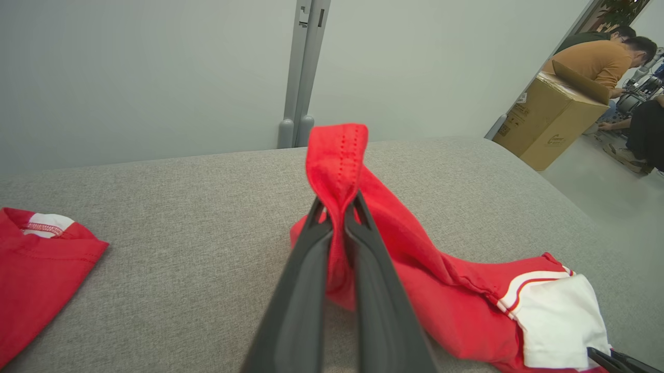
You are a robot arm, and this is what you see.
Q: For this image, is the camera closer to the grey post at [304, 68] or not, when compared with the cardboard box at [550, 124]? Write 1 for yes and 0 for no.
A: 1
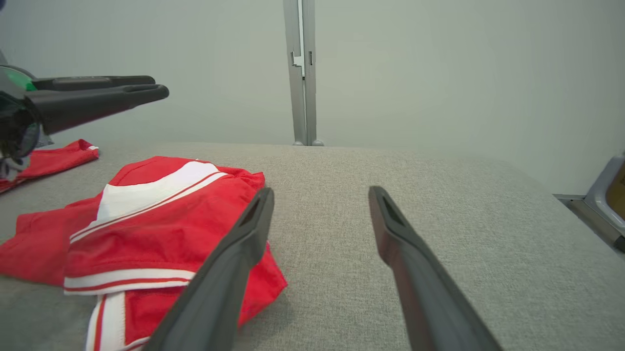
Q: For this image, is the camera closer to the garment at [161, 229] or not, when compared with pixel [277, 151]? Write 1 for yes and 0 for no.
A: 1
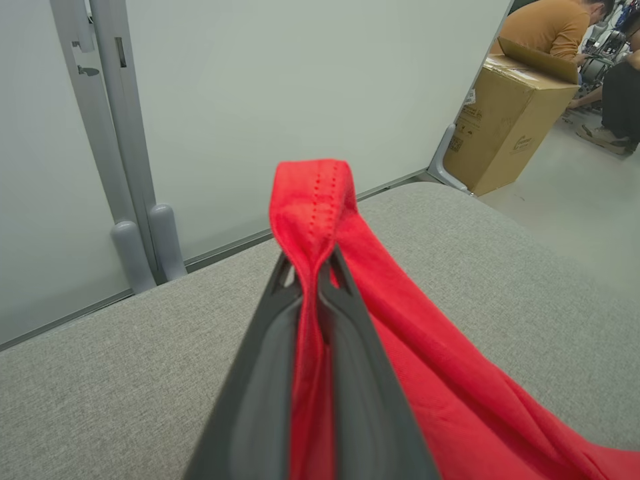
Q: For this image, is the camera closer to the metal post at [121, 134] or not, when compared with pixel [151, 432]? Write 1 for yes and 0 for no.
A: 0
